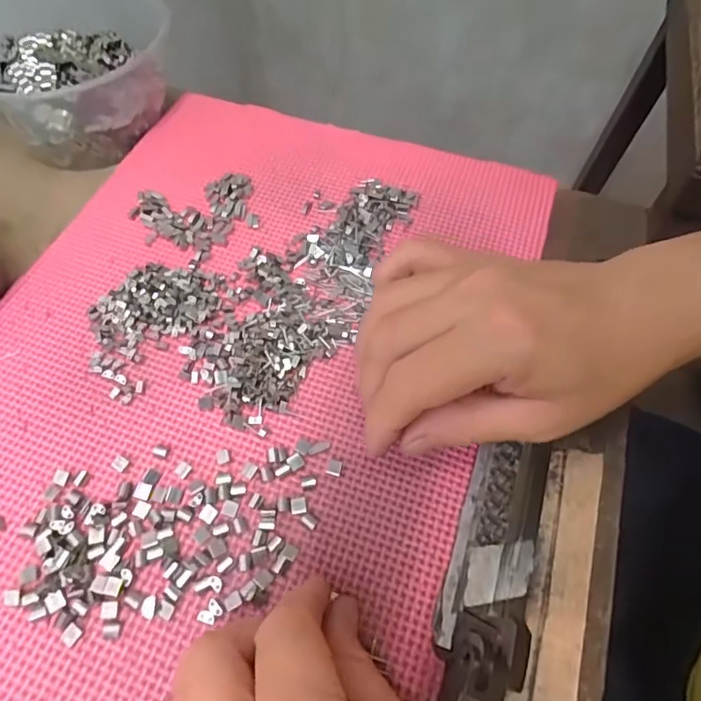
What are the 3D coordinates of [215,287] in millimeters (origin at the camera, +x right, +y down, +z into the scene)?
(-75, -35, 295)

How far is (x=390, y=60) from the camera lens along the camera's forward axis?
0.984 meters

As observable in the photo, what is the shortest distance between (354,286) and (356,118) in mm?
978

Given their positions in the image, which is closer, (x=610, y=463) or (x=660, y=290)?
(x=660, y=290)

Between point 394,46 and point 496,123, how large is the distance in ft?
0.891

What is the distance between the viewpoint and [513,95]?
0.993m

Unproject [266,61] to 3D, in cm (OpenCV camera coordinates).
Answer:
(-17.1, -58.3, 105.0)

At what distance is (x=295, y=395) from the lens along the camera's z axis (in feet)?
0.866

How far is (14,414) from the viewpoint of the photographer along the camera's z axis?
25.8 cm

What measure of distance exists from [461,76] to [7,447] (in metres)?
0.925

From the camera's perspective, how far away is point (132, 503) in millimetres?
235

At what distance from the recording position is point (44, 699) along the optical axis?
20.1cm

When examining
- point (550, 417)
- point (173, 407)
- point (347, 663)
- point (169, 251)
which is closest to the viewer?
point (347, 663)

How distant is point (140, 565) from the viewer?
0.221 metres

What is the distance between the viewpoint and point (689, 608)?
40.7cm

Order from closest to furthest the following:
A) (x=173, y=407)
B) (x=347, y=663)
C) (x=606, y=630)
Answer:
(x=347, y=663), (x=606, y=630), (x=173, y=407)

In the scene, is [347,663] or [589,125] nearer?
[347,663]

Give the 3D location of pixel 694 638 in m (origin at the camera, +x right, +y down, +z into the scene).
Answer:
(0.247, 0.207, 0.402)

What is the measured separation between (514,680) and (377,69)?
3.424ft

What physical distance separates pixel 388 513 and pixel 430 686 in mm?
63

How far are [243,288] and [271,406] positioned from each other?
75 mm

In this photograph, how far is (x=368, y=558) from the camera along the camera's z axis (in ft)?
0.742
